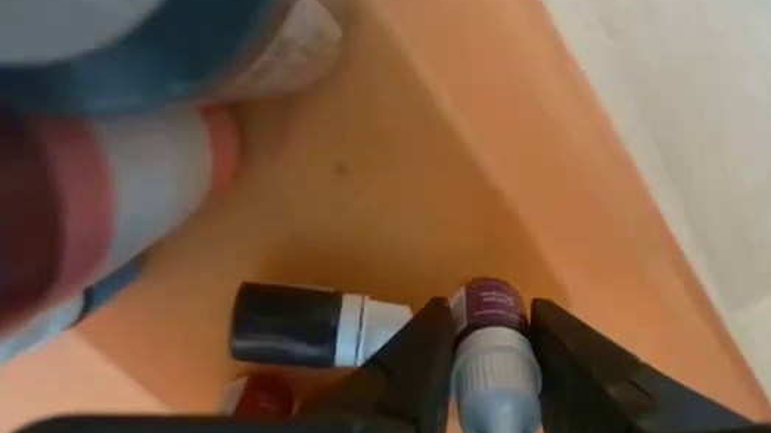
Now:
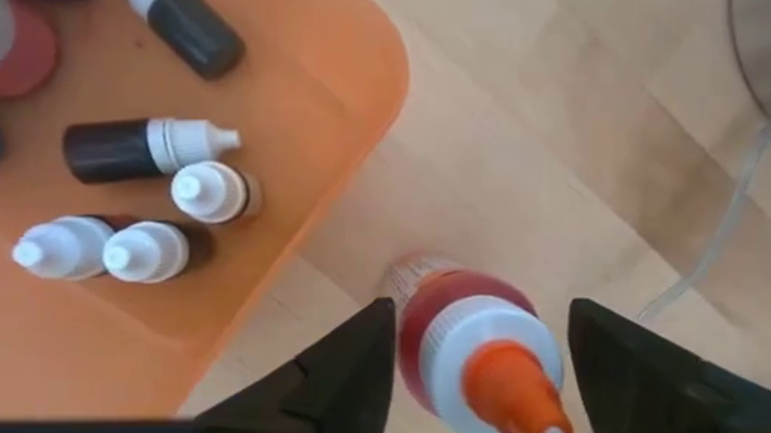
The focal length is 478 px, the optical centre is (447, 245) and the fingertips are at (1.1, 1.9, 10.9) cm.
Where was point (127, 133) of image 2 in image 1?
[314, 306]
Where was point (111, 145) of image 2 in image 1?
[290, 319]
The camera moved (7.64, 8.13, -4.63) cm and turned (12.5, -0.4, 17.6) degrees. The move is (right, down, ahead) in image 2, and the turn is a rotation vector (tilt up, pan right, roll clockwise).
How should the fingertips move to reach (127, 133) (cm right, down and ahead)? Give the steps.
Same point in image 1: (314, 306)
Lens distortion: small
Without the rotation = (314, 306) rotated by (-12.5, 0.4, -17.6) degrees = (352, 455)
Parallax in y = 455 − 133 = 322 px
Pixels from centre = 455 − 245 = 210 px
Depth = (focal length × move down − pixels from centre × move ahead) / parallax = (478 × 8.13 − 210 × (-4.63)) / 322 = (3886.14 − (-972.3)) / 322 = 4858.44 / 322 = 15.1 cm
Right of the camera = (x − centre x) × depth / focal length = (127 − 447) × 15.1 / 478 = -10.1 cm
Down from the camera = (y − centre y) × depth / focal length = (133 − 245) × 15.1 / 478 = -3.5 cm
Offset = (right, down, depth) − fingertips = (-10.1, -3.5, 15.1) − (1.1, 1.9, 10.9) = (-11.2, -5.4, 4.2) cm
Between the fingers? no
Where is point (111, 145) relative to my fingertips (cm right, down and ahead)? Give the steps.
Same point in image 1: (290, 319)
Lens distortion: small
Without the rotation = (290, 319) rotated by (-12.5, 0.4, -17.6) degrees = (331, 478)
Parallax in y = 478 − 145 = 333 px
Pixels from centre = 478 − 245 = 233 px
Depth = (focal length × move down − pixels from centre × move ahead) / parallax = (478 × 8.13 − 233 × (-4.63)) / 333 = (3886.14 − (-1078.79)) / 333 = 4964.93 / 333 = 14.9 cm
Right of the camera ≈ -10.6 cm
Down from the camera ≈ -3.2 cm
Offset = (right, down, depth) − fingertips = (-10.6, -3.2, 14.9) − (1.1, 1.9, 10.9) = (-11.7, -5.1, 4.0) cm
Between the fingers? no
